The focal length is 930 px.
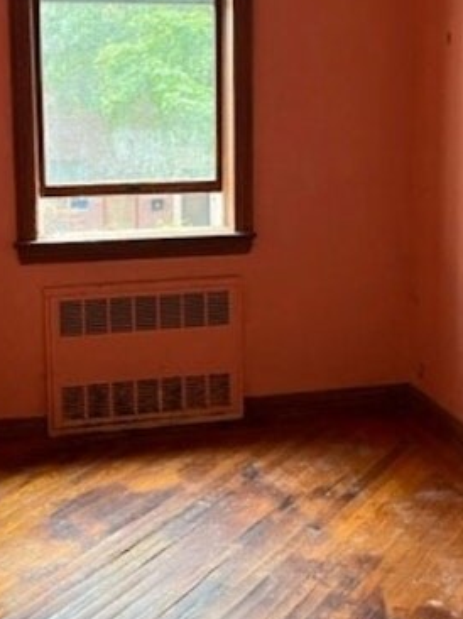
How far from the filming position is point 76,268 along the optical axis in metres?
3.69

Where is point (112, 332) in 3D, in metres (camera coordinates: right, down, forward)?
(-0.47, 0.08, 3.76)

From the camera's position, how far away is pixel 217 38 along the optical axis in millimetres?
3654

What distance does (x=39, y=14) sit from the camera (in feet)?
11.4

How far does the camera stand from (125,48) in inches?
141

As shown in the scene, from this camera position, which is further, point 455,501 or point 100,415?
point 100,415

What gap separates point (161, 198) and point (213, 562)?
151 cm

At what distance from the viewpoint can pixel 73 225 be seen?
3741mm

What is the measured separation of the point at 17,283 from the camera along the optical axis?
3667 mm

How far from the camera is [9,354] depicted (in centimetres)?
373

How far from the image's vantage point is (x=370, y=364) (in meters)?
4.08

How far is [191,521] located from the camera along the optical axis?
3.16m

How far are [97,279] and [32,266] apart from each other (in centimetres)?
25

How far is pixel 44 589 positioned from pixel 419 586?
106 centimetres

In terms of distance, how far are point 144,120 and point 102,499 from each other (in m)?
1.44

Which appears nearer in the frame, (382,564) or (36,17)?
(382,564)

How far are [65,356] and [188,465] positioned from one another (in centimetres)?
65

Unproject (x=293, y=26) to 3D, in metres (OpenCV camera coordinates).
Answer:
(0.25, -1.14, 3.64)

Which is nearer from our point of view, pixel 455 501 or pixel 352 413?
pixel 455 501

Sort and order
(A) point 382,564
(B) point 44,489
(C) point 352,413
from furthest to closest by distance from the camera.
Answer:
(C) point 352,413 > (B) point 44,489 > (A) point 382,564

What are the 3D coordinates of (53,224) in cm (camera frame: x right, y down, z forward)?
(-71, -34, 372)

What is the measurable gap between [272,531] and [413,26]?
2.09 meters

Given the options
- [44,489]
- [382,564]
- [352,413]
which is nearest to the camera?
[382,564]
